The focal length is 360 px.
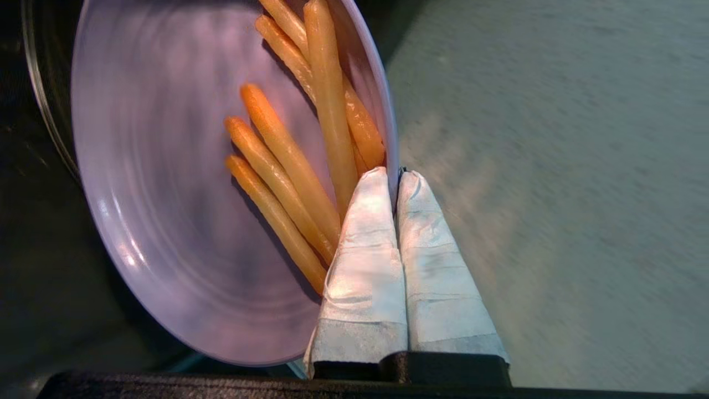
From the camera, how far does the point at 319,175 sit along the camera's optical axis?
6.03 inches

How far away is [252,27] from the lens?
0.546 ft

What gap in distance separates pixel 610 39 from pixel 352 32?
0.148 m

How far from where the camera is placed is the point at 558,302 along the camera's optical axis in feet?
0.712

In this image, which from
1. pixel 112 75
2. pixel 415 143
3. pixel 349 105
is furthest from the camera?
pixel 415 143

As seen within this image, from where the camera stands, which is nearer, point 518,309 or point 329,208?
point 329,208

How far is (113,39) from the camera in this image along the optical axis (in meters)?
0.170

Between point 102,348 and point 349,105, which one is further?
point 102,348

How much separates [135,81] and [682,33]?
27.2 cm

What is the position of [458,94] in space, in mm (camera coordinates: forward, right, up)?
(221, 63, 66)

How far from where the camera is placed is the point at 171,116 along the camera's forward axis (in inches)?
7.37

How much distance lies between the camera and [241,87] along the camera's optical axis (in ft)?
0.544

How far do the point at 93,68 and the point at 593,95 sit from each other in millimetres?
258

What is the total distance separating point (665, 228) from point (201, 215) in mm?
248

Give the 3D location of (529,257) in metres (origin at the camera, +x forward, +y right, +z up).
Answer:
(0.220, 0.107, -0.035)

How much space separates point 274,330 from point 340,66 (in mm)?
119

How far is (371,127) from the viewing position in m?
0.131

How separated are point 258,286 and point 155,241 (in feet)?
0.205

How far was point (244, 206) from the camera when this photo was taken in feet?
0.609

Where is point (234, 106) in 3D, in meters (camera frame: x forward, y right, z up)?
(0.179, -0.061, 0.047)

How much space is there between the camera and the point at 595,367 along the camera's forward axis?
214mm

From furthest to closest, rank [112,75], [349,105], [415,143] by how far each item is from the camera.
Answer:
[415,143] > [112,75] > [349,105]
